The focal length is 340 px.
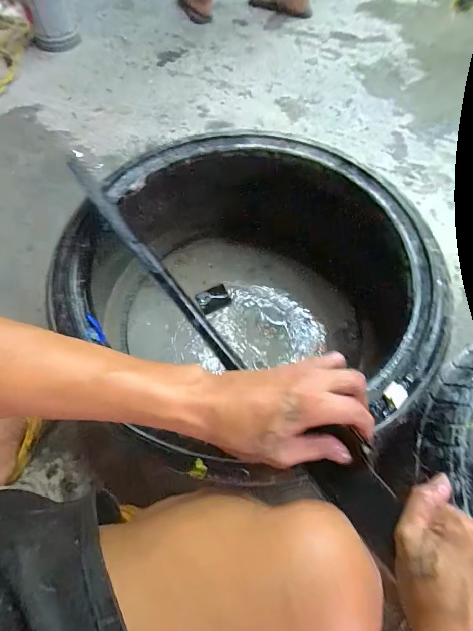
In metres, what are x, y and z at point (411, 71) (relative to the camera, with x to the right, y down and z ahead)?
(0.657, -0.917, 1.264)

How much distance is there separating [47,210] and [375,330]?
0.89m

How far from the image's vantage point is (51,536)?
0.985 feet

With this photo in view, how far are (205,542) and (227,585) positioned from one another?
0.100 feet

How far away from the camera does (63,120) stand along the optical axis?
1.07 metres

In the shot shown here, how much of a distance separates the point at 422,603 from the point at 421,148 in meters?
1.18

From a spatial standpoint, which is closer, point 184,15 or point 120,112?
point 120,112

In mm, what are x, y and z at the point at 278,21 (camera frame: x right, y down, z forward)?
(174, -1211, 1387)

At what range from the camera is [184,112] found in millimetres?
1099

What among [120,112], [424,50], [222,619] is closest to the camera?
[222,619]

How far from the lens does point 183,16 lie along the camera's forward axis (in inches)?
57.28

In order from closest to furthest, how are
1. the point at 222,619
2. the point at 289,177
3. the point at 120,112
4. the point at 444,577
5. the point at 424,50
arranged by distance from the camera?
the point at 222,619 → the point at 444,577 → the point at 289,177 → the point at 120,112 → the point at 424,50

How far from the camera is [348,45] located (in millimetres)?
1343

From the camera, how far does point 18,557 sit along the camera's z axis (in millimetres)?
280

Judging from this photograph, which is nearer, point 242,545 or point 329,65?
point 242,545

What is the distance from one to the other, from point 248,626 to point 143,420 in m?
0.14

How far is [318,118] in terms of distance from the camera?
112.5cm

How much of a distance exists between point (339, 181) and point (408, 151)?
1.726ft

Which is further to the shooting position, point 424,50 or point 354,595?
point 424,50

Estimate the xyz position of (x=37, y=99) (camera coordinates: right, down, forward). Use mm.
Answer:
(-692, -749, 1166)

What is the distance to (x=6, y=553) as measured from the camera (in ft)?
0.94

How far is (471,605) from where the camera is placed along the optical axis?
22.4cm

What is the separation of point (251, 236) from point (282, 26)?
1147mm
